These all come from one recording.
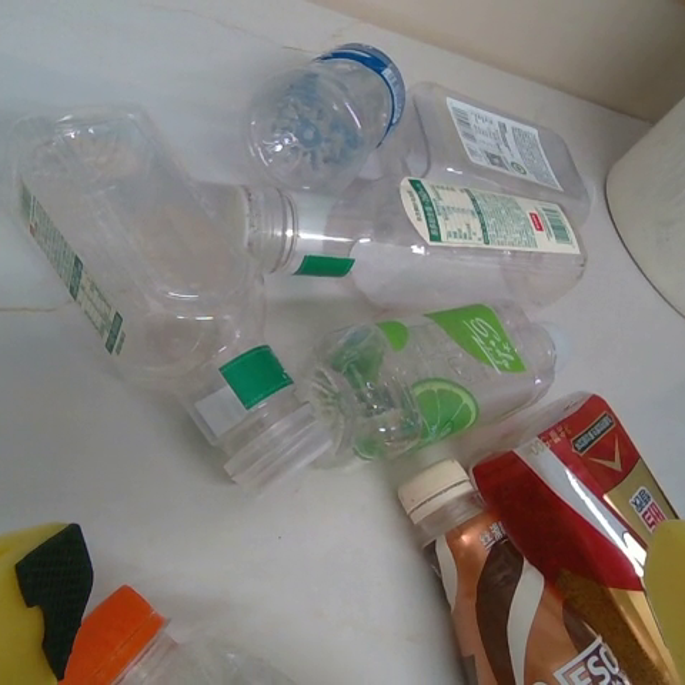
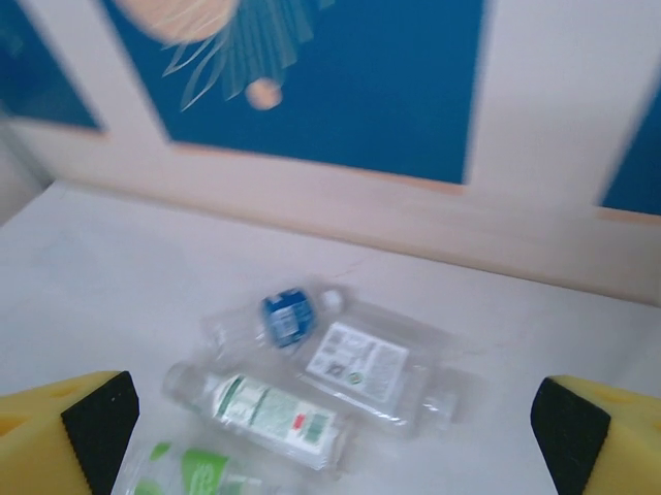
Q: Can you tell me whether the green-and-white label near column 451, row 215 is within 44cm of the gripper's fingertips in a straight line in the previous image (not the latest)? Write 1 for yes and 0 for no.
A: 1
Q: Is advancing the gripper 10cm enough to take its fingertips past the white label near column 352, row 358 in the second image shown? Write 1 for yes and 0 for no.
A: 0
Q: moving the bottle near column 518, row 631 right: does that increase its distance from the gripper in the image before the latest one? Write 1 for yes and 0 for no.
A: 1
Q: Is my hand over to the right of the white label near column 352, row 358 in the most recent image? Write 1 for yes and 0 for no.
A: 0
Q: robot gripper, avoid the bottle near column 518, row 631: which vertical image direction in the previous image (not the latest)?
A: Up.
